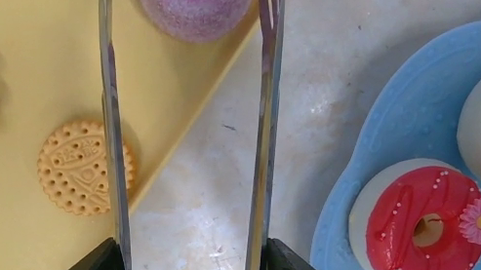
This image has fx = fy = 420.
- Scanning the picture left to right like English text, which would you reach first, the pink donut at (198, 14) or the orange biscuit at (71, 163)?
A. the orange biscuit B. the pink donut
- A. the orange biscuit
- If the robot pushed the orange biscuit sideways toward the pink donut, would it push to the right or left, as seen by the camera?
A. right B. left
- A. right
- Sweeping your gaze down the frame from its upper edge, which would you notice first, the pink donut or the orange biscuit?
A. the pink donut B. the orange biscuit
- A. the pink donut
